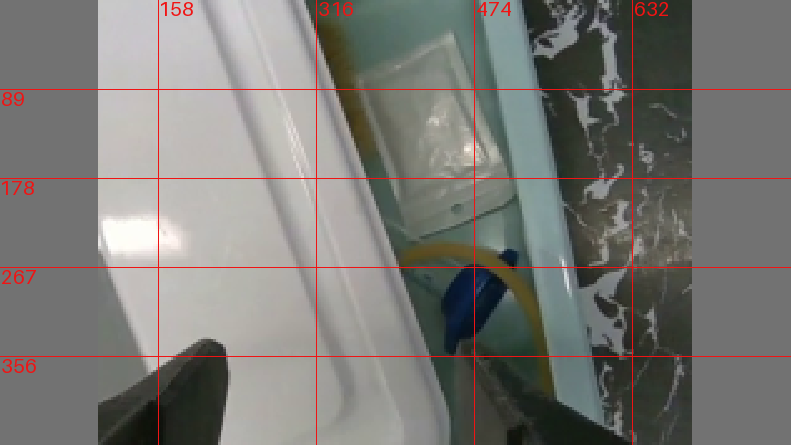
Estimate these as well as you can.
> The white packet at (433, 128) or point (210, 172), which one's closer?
point (210, 172)
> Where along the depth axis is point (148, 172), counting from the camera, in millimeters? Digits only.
208
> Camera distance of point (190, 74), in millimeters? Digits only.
207
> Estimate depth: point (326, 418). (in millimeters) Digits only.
213
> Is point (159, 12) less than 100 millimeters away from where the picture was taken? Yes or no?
No
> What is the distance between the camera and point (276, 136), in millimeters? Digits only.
206
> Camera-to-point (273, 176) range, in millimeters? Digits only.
207
